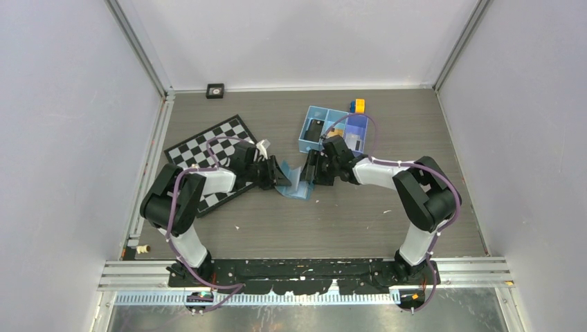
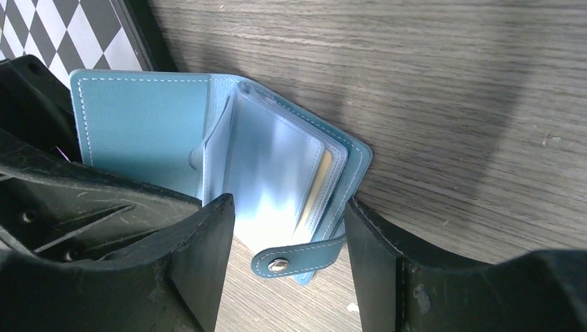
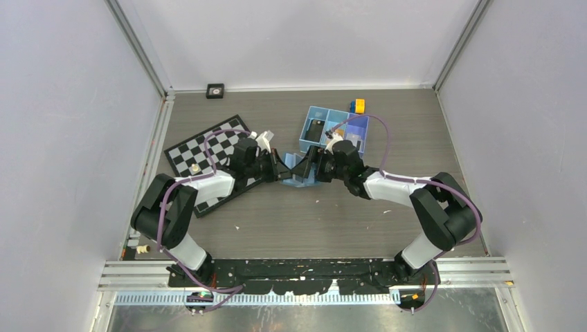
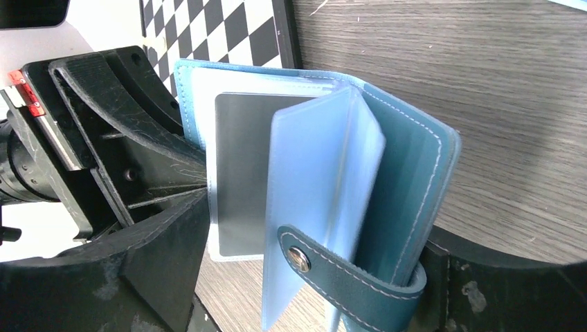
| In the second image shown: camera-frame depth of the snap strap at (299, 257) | 5.5 in |
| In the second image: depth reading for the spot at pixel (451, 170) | 4.7 in |
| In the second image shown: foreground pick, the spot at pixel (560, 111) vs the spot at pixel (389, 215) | the spot at pixel (560, 111) |
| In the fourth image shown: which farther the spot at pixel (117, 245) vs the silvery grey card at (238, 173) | the silvery grey card at (238, 173) |
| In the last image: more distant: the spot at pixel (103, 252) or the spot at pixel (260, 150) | the spot at pixel (260, 150) |
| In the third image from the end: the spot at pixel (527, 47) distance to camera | 3.7 in |
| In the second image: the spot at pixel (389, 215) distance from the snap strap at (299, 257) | 1.9 in |
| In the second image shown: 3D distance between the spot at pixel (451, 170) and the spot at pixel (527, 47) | 1.9 in |
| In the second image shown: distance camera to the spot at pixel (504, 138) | 4.1 in |
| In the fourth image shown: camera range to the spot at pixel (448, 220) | 7.0 in |
